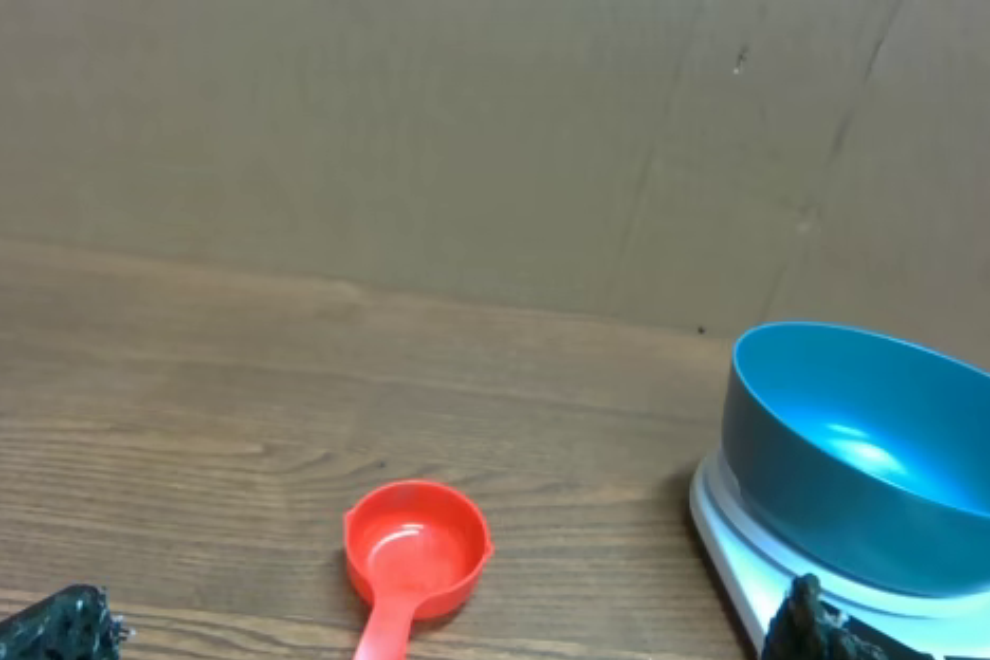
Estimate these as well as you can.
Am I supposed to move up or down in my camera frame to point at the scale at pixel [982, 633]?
down
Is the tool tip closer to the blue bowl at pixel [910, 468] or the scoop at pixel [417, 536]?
scoop
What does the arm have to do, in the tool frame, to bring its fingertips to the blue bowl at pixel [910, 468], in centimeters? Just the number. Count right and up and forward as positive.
[26.1, -14.2, 25.5]
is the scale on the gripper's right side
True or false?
True.
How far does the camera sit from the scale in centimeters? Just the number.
31.2
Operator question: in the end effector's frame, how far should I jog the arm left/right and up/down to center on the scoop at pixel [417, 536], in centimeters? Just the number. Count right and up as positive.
[-1.5, -13.9]
